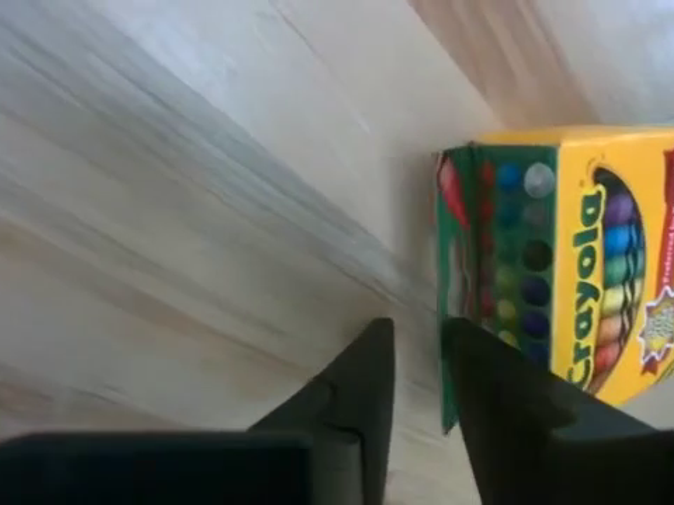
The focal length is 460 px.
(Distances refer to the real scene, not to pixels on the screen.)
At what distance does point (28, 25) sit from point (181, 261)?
40mm

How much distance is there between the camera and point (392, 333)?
3.79 inches

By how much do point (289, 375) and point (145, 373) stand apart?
1.10 inches

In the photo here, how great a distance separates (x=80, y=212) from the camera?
0.076 metres

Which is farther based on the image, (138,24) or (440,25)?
(440,25)

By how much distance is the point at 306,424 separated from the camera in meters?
0.060

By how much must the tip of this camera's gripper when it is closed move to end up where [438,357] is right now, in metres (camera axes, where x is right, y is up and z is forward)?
(0.005, -0.007, 0.007)

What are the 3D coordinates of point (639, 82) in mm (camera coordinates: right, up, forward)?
(92, 52, 129)

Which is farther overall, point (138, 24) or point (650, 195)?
point (650, 195)

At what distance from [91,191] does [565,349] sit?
0.315ft

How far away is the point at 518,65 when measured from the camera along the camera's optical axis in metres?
0.107

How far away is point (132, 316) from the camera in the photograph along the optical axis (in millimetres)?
83

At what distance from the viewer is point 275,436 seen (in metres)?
0.036

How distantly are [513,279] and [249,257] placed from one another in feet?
0.186

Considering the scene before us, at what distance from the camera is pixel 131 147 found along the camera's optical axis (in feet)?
0.254

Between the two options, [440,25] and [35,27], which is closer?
[35,27]

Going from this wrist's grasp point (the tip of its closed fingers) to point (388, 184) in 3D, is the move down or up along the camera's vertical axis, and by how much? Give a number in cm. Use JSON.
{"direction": "up", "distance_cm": 3.5}

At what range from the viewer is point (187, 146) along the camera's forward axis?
3.18 inches

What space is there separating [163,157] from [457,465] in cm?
11.1

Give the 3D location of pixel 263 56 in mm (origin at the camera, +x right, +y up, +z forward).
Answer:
(-13, 35, 83)

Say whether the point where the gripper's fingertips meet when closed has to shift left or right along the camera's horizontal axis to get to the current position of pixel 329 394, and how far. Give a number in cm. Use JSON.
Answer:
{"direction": "left", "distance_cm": 2.2}

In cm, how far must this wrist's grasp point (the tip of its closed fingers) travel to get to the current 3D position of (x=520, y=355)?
3.0

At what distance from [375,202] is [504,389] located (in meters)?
0.047

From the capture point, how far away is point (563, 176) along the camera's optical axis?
0.086 m

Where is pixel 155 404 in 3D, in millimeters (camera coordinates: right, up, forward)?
(-33, -28, 87)
